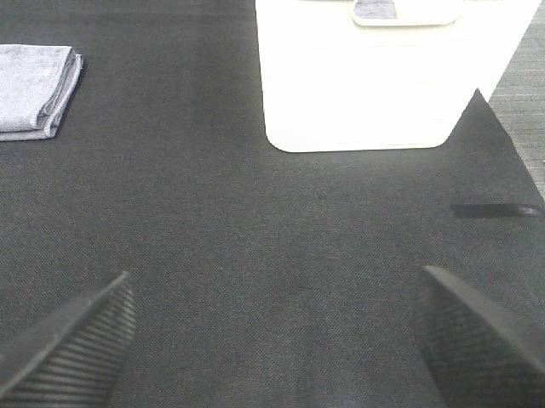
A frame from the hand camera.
<question>How much distance lies between the surface at (412, 120) and the surface at (137, 174), point to point, in centimeters? Digits only.</question>
<answer>29.6</answer>
<question>Quick one: depth of the short black strip, in centimeters? Digits only.</question>
<answer>44.1</answer>
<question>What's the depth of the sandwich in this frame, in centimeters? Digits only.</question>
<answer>no sandwich in view</answer>
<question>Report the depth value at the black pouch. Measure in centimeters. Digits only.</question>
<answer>not found</answer>
<question>Please compute the straight-line distance between the surface at (305, 74) and the surface at (93, 200). Measure in centimeters. Digits only.</question>
<answer>24.6</answer>
